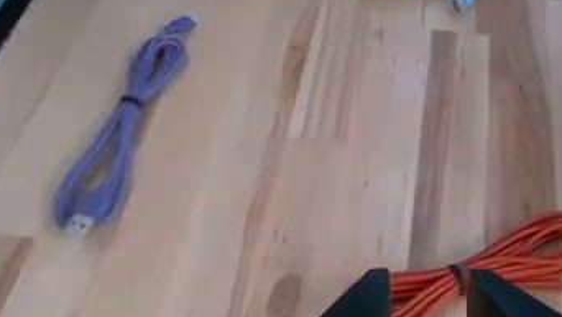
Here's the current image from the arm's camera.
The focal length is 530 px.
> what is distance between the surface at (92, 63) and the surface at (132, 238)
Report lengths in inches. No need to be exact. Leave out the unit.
6
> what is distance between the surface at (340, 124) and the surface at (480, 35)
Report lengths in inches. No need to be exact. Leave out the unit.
5
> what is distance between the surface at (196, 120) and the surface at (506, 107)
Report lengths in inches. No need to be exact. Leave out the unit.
8
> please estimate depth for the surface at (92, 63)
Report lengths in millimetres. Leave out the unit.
422
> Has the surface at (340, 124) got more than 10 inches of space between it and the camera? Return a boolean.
True
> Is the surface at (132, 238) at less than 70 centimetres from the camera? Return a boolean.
True
